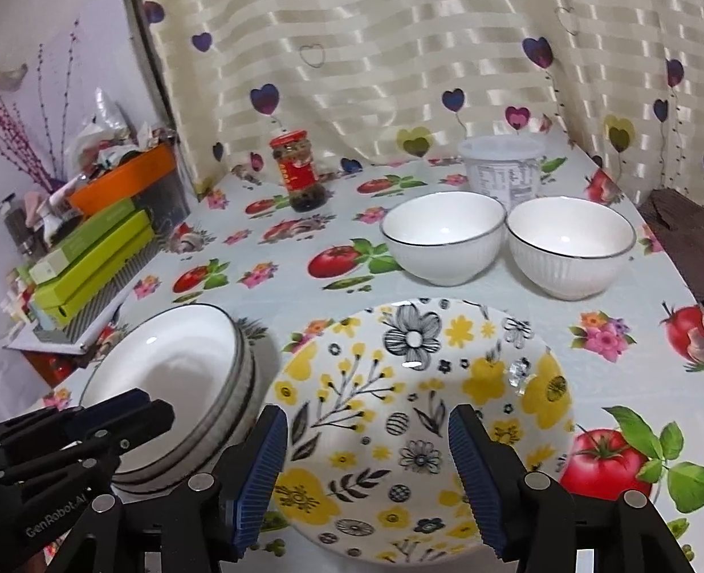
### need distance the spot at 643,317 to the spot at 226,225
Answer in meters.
0.685 meters

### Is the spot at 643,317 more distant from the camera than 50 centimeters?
No

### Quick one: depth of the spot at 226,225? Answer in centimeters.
66.8 centimeters

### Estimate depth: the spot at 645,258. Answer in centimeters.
27.0 centimeters

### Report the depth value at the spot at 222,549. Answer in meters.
0.056 meters

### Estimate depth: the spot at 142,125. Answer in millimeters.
714 millimeters

